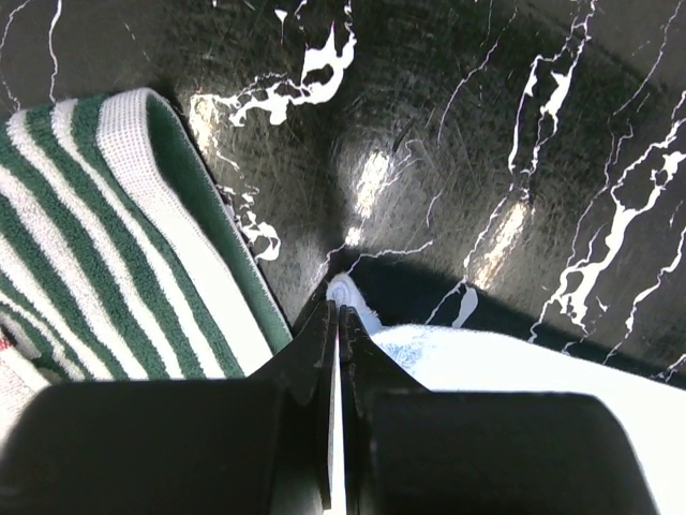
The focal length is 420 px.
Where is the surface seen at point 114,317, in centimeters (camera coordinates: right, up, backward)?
(-9.6, -2.3, -17.3)

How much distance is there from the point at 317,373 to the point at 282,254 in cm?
10.3

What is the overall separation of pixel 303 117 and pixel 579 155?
11.5 cm

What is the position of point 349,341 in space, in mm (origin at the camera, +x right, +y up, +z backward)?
(1, -20, -104)

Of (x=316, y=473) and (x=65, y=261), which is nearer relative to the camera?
(x=316, y=473)

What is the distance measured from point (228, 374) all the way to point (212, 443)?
17.6cm

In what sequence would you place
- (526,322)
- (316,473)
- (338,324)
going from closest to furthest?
1. (316,473)
2. (338,324)
3. (526,322)

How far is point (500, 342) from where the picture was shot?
0.212 meters

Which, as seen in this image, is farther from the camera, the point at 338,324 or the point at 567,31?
the point at 567,31

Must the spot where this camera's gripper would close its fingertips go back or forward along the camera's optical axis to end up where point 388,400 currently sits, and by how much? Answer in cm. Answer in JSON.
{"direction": "back", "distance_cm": 11.4}

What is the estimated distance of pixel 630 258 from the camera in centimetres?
19.9

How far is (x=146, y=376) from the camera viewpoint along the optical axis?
19.0cm

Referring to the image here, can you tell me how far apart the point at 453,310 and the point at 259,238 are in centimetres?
9.8

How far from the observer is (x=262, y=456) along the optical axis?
0.104 ft

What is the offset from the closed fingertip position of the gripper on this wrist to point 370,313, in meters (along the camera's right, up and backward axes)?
(0.014, -0.005, -0.049)

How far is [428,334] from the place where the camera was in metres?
0.205

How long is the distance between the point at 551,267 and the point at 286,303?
0.126 m

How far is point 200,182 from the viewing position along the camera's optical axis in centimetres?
16.1

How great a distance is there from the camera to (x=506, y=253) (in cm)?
19.1

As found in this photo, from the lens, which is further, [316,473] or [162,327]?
[162,327]

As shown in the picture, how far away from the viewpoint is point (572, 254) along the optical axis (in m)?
0.195

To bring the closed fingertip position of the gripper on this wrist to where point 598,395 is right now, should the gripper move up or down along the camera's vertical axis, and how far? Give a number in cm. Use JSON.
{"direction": "down", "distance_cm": 5.5}

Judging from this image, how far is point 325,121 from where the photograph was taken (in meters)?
0.159

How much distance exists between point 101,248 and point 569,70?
0.194m

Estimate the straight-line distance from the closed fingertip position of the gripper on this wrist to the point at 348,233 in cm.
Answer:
4.4

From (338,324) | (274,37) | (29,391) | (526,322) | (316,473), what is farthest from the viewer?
(526,322)

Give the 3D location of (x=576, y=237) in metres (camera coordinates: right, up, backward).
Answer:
(0.107, 0.011, -0.191)
